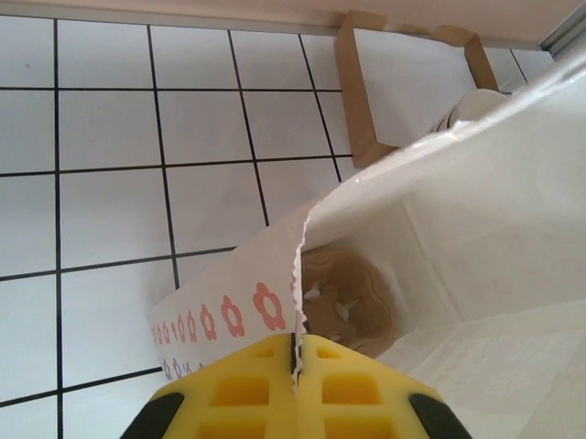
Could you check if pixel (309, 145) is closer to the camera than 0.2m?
no
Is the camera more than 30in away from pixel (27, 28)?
no
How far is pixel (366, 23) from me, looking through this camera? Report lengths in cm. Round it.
49
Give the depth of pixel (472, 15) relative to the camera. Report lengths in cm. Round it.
59
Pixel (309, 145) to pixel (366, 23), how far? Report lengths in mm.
201
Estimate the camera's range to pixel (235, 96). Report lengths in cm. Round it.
44
